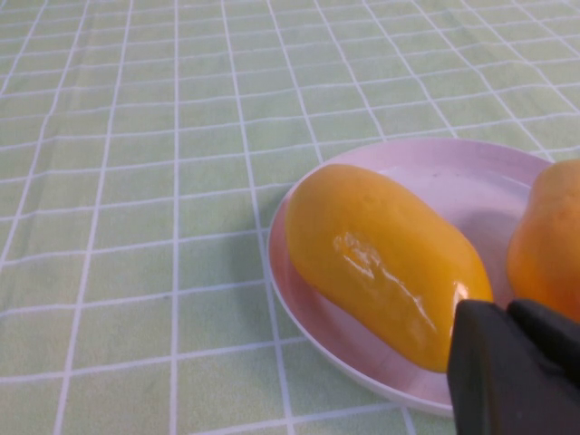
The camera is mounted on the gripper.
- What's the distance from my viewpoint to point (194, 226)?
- Depth: 32.6 centimeters.
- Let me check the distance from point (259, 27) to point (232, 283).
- approx 32.7 centimeters
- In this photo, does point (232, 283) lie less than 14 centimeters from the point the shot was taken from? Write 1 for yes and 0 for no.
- 0
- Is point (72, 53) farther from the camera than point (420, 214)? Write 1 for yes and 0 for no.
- 1
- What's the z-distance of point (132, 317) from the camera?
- That's 27.6 centimeters.
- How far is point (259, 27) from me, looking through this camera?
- 53.0 centimeters from the camera.
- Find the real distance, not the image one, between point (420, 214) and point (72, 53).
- Approximately 39.8 centimeters.
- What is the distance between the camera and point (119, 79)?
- 46.6 centimeters.
